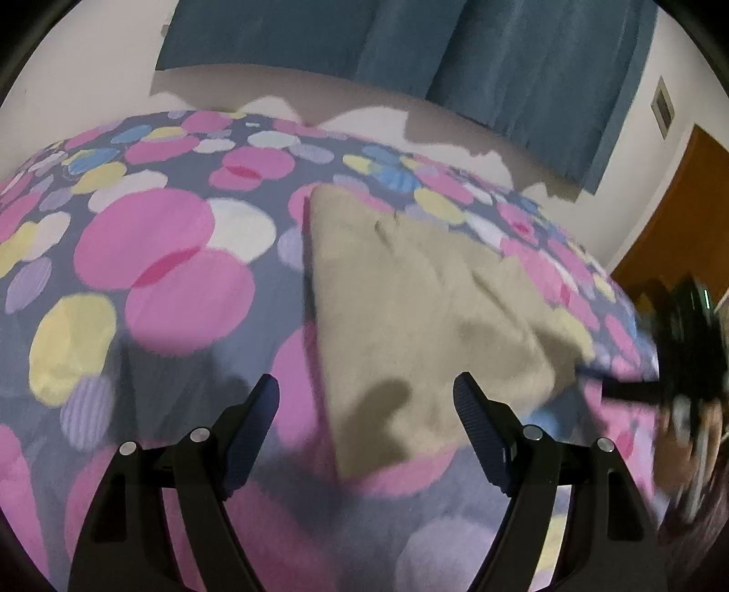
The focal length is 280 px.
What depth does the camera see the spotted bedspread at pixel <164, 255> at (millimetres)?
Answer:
About 201 mm from the camera.
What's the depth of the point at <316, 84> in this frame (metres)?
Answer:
That's 0.511 m.
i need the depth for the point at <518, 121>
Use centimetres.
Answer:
Maybe 60.6 cm.
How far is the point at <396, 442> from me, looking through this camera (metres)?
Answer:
Around 0.137 m.
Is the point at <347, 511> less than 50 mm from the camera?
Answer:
Nope
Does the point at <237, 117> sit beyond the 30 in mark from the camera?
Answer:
Nope
